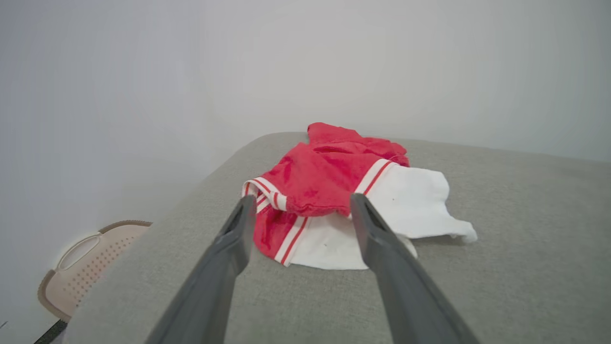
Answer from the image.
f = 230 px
Is the point at 266,177 more than 70 cm from where the picture was taken? True or false?
Answer:
False
How far is the point at 264,20 from me, looking through this camera? Report lengths in centimeters. Answer in a sentence.
Answer:
The depth of the point at 264,20 is 59.5 cm.
Which is at a greater distance from the camera, the point at 303,220 or the point at 501,123? Answer in a sentence.
Answer:
Comparing the point at 501,123 and the point at 303,220, the more distant object is the point at 501,123.
